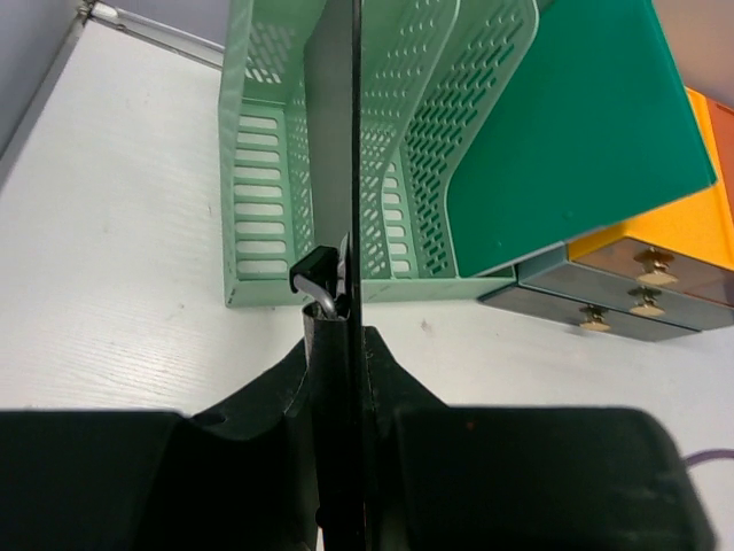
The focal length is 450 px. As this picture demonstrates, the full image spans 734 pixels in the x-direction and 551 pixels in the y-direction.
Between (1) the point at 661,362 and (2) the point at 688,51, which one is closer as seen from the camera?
(2) the point at 688,51

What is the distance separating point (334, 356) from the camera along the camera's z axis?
0.100m

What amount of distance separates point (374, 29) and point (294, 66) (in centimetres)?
9.9

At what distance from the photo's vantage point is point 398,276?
22.54 inches

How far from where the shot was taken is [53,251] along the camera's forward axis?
445 millimetres

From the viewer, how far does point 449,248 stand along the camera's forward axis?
0.523 metres

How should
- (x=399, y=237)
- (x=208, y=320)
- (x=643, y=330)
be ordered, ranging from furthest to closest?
(x=643, y=330)
(x=399, y=237)
(x=208, y=320)

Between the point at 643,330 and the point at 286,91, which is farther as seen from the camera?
the point at 643,330

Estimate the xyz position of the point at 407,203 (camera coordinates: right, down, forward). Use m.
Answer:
(0.061, -0.105, 0.597)

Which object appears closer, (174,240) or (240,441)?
(240,441)

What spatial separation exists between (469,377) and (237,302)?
11.91 inches

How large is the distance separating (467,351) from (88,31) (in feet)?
1.973

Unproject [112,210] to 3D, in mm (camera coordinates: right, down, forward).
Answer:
(-266, -77, 476)

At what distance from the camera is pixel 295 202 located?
0.524 meters

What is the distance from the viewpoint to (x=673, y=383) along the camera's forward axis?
27.39 inches

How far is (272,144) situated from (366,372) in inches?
19.62

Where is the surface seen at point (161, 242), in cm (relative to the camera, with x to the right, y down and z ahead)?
(-21.7, -4.3, 48.3)

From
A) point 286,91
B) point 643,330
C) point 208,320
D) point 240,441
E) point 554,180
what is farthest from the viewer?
point 643,330

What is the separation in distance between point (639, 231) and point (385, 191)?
0.302 metres

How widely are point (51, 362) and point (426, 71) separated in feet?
1.440

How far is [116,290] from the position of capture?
1.493 feet

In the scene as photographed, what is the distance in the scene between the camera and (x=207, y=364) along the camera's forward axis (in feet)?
1.532

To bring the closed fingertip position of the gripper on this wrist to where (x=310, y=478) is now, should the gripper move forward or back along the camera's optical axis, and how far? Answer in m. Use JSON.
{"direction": "back", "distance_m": 0.056}

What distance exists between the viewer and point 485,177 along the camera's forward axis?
0.504 m

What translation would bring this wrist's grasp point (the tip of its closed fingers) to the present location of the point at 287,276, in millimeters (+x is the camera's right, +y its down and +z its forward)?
(-80, -25, 367)

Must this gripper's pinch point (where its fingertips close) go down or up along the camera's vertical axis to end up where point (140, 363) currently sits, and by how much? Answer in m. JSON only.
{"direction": "down", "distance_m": 0.063}

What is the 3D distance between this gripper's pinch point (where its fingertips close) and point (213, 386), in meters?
0.358
